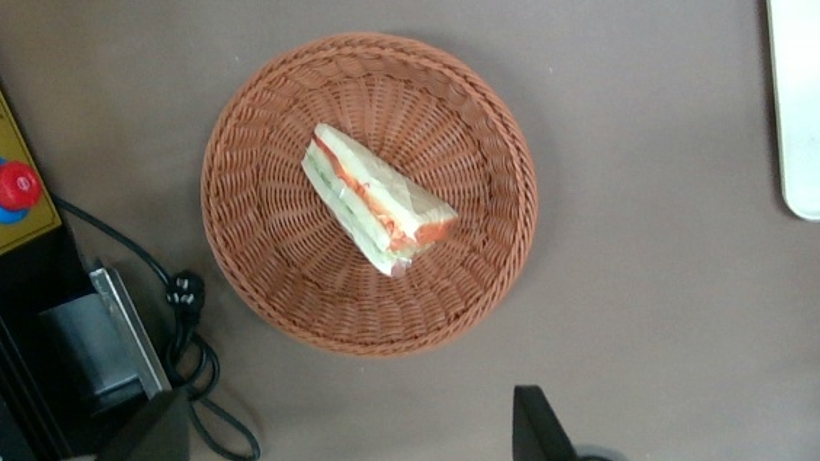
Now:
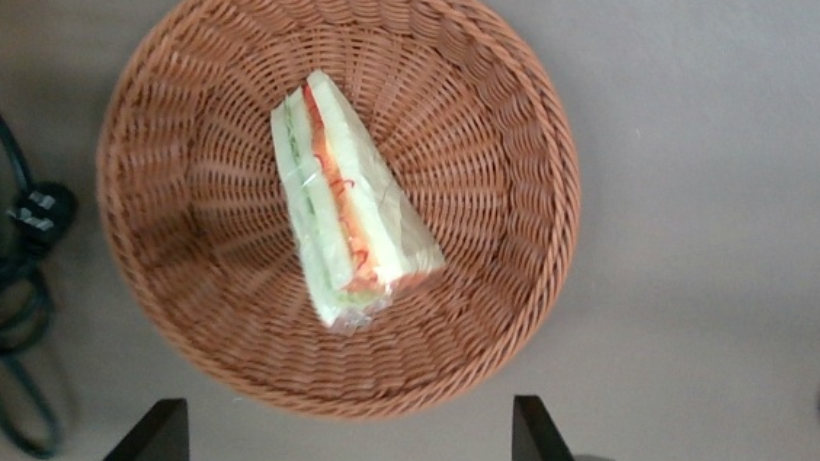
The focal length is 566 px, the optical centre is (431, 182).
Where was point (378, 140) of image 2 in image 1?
[377, 151]
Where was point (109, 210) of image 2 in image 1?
[229, 269]
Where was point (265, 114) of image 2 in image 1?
[298, 166]
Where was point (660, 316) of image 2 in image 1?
[627, 188]
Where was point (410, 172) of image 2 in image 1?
[407, 163]
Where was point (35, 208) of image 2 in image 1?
[181, 290]
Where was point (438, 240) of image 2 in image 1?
[446, 200]
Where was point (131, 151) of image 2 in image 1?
[226, 226]
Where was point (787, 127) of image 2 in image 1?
[652, 19]
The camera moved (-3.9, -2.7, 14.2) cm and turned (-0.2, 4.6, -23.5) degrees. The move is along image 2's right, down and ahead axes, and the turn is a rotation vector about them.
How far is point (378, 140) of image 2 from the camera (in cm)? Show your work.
Same point in image 1: (377, 151)
Lens distortion: small
Corrected for the turn = (377, 151) rotated by (0.2, -4.6, 23.5) degrees = (349, 120)
Shift in x = 349 - 378 = -29 px
Pixels from centre = 349 - 431 = -82 px
Depth = (focal length * move right - pixels from centre * move ahead) / shift = (566 * (-3.9) - (-82) * 14.2) / (-29) = (-2207.4 - (-1164.4)) / (-29) = -1043 / (-29) = 36.0 cm
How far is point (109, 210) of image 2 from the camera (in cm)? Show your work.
Same point in image 1: (229, 269)
Lens distortion: small
Corrected for the turn = (229, 269) rotated by (0.2, -4.6, 23.5) degrees = (159, 170)
Shift in x = 159 - 109 = 50 px
Pixels from centre = 159 - 431 = -272 px
Depth = (focal length * move right - pixels from centre * move ahead) / shift = (566 * (-3.9) - (-272) * 14.2) / 50 = (-2207.4 - (-3862.4)) / 50 = 1655 / 50 = 33.1 cm
